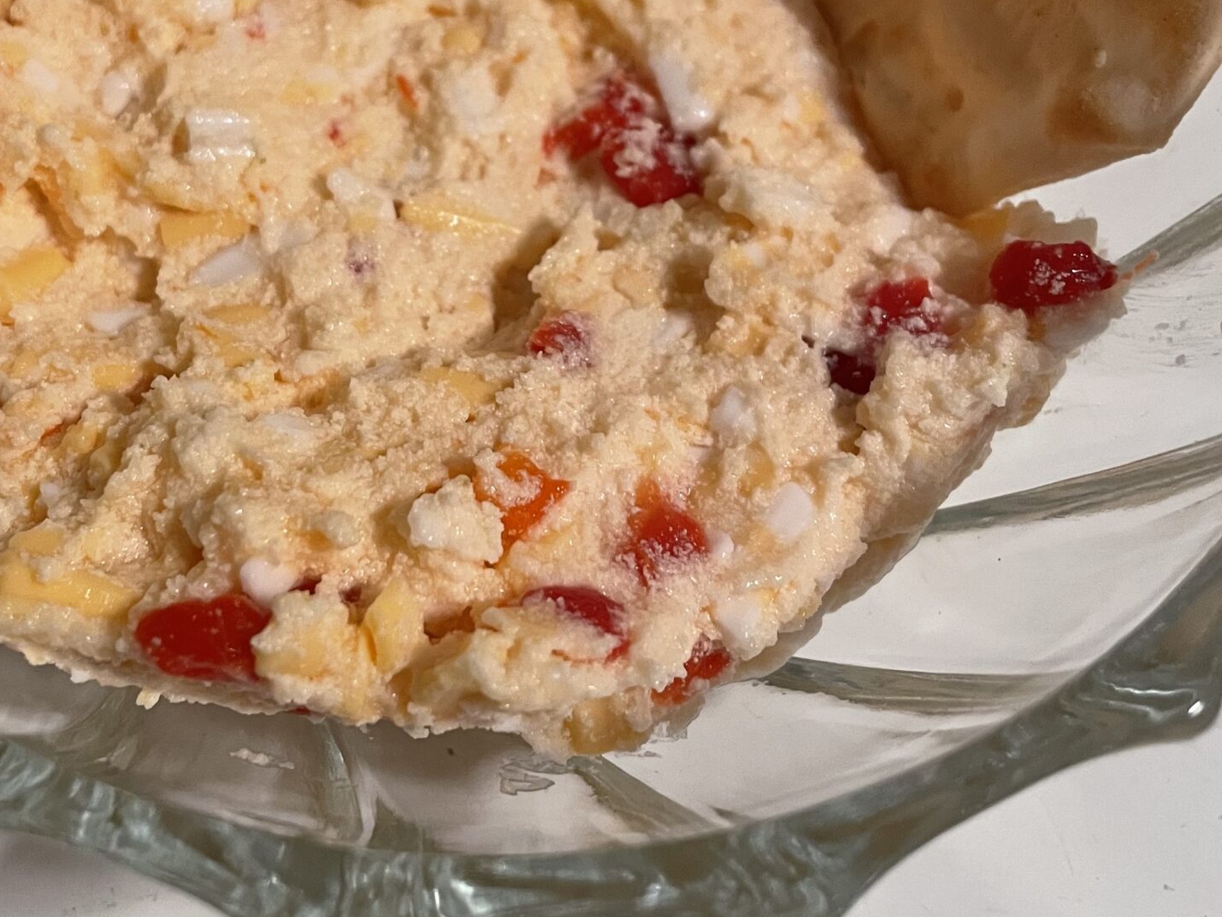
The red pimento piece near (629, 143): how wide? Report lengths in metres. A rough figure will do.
0.01 metres.
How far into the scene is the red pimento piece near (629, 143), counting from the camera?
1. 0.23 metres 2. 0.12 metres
1. 0.23 metres
